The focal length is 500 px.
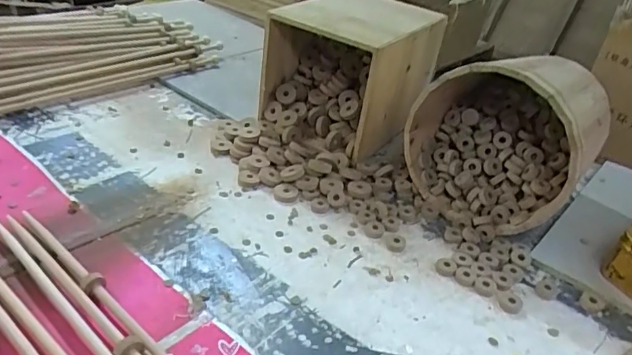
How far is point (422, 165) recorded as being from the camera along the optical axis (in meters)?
0.728

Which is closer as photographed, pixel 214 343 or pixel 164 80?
pixel 214 343

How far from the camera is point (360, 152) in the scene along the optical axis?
2.541 ft

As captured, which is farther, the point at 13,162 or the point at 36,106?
the point at 36,106

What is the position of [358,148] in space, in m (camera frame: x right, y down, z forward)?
(0.065, -0.045, 0.764)

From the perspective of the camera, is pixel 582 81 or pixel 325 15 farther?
pixel 325 15

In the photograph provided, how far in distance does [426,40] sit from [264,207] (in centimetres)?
38.6

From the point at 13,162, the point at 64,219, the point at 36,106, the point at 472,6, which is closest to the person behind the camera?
the point at 64,219

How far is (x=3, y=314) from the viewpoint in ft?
1.589

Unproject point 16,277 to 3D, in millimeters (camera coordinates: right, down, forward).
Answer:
(-312, 104, 524)

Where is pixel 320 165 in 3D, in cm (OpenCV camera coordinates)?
(0.6, -1.7, 74.3)

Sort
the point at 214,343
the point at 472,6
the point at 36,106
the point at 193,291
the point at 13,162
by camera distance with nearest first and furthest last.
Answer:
1. the point at 214,343
2. the point at 193,291
3. the point at 13,162
4. the point at 36,106
5. the point at 472,6

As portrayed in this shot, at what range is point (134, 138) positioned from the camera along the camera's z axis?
803 millimetres

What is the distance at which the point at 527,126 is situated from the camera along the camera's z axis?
71.6cm

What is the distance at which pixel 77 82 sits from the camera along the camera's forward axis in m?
0.887

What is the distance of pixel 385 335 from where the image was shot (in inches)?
20.83

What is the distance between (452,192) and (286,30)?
0.353 m

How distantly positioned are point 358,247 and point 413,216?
11.0 cm

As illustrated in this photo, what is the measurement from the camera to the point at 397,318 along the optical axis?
21.63 inches

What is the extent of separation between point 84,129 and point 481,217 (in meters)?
0.633

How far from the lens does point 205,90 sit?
962mm

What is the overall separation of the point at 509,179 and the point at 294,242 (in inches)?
12.13

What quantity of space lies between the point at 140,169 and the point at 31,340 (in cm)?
31.9
